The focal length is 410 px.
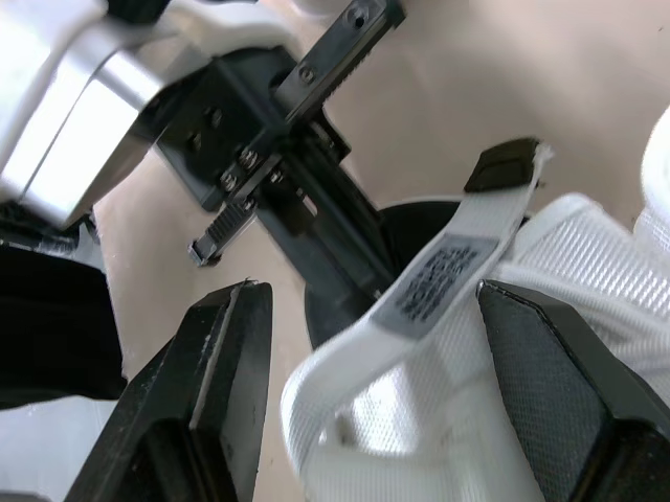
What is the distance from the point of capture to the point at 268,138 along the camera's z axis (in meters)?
0.11

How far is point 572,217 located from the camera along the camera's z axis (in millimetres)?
99

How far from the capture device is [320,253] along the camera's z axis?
0.13 meters

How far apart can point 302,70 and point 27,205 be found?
7.5 centimetres

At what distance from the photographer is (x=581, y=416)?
0.06 meters

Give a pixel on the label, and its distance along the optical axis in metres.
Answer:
(431, 286), 0.102 metres

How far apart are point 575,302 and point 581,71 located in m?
0.10

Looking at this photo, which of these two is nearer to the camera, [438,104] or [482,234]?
[482,234]

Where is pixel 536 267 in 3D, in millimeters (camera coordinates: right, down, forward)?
(49, 3, 98)

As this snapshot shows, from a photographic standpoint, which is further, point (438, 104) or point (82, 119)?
point (438, 104)

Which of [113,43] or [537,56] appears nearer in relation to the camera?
[113,43]

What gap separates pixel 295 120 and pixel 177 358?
81mm

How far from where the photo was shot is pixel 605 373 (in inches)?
2.45

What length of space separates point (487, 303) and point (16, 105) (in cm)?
10.4

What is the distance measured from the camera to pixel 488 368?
97mm

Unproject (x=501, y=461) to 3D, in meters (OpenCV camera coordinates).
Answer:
(0.036, 0.044, 0.086)

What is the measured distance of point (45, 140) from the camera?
0.08 metres

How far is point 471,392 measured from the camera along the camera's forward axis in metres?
0.10
